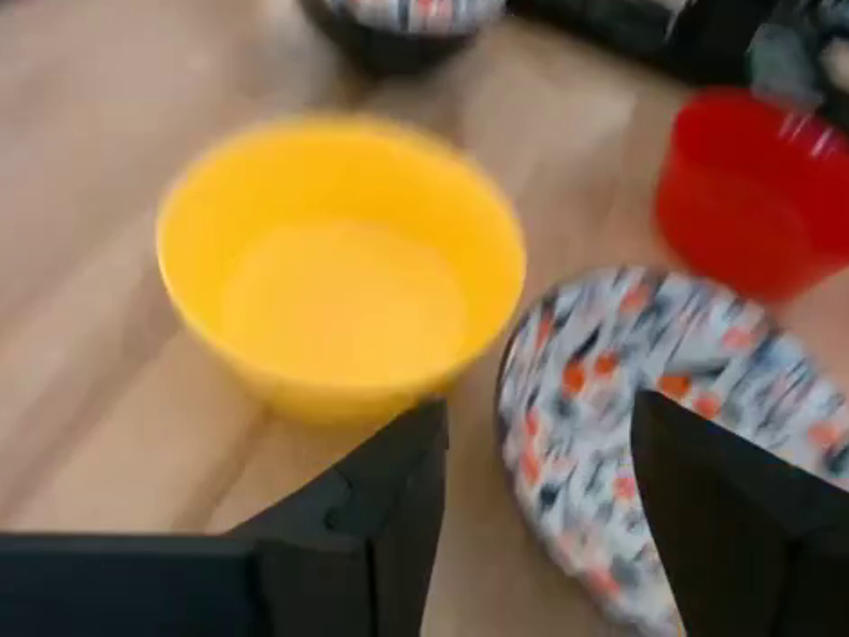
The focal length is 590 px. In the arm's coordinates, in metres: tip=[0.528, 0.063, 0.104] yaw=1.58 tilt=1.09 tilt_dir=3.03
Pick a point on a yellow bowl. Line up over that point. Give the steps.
Yellow bowl: at (341, 258)
Where the gripper would land: (441, 578)
Error right in the image ≈ -0.049 m
Error up in the image ≈ 0.116 m
Image right, in the arm's axes = (cos(yaw), sin(yaw)) = (cos(1.58), sin(1.58)) = (-0.009, 1.000)
Image up, in the arm's axes = (-sin(yaw), cos(yaw)) = (-1.000, -0.009)
Move = error right × image right + error up × image up = -0.049 × (-0.009, 1.000) + 0.116 × (-1.000, -0.009) = (-0.116, -0.050) m
New position = tip + move = (0.528, 0.063) + (-0.116, -0.050) = (0.412, 0.013) m
Distance to move = √((-0.116)² + (-0.050)²) = 0.126 m
Lined up before the move (within 0.02 m)? 0.126 ≥ 0.02, so no
